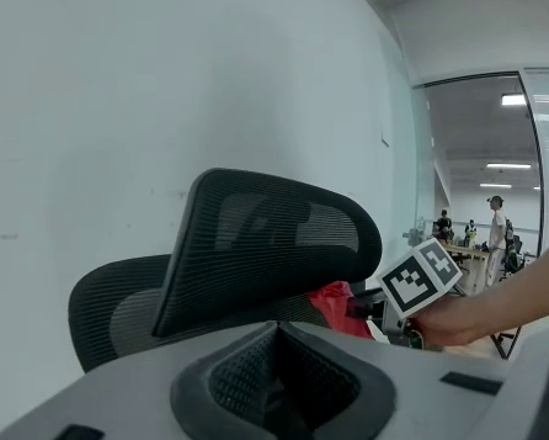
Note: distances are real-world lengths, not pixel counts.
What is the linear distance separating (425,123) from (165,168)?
1714 millimetres

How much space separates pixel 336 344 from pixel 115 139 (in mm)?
329

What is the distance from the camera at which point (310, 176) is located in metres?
0.433

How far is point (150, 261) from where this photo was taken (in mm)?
186

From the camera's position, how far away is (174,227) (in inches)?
10.12

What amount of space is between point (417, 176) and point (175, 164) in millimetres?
1227

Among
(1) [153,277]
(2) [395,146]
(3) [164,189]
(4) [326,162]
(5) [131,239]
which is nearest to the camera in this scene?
(1) [153,277]

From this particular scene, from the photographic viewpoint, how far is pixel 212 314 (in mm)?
160

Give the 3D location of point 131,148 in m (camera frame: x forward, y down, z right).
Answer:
(0.216, -0.103, -0.201)

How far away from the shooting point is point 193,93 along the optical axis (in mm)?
264

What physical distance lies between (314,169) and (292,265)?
287 millimetres

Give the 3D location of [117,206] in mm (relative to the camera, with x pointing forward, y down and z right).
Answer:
(209, -21, -213)

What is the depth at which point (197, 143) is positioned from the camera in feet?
0.901

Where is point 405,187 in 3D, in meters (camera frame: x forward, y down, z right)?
(0.861, -0.177, 0.692)

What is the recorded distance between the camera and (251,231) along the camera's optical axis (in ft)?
0.610

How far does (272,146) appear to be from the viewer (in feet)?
1.190

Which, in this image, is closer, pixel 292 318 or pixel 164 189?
pixel 164 189

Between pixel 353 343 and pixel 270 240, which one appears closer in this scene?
pixel 353 343

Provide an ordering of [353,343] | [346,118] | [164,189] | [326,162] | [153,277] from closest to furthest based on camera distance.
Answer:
1. [353,343]
2. [153,277]
3. [164,189]
4. [326,162]
5. [346,118]

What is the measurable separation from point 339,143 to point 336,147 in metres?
0.020

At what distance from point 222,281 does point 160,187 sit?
7.09 inches

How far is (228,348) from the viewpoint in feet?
0.236
